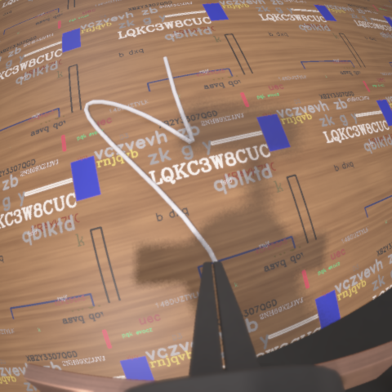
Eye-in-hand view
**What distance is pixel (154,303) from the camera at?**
17.4 cm.

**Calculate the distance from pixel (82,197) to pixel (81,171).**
2.0 cm.

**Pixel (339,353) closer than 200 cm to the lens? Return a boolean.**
True

